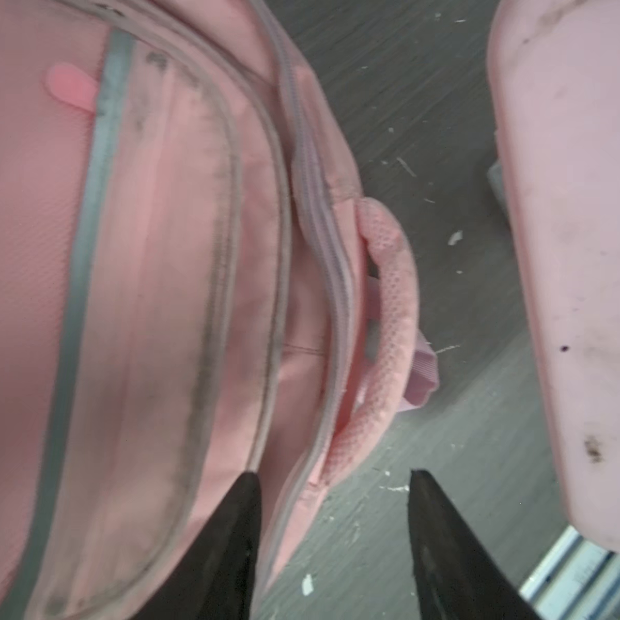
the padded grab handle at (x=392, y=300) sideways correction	right by 1.2 inches
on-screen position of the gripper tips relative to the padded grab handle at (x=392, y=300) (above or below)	below
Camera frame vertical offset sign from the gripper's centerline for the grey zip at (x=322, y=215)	up
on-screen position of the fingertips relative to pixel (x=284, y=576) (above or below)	above
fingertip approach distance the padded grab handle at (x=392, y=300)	3.2 inches
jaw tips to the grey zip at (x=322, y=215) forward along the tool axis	3.5 inches
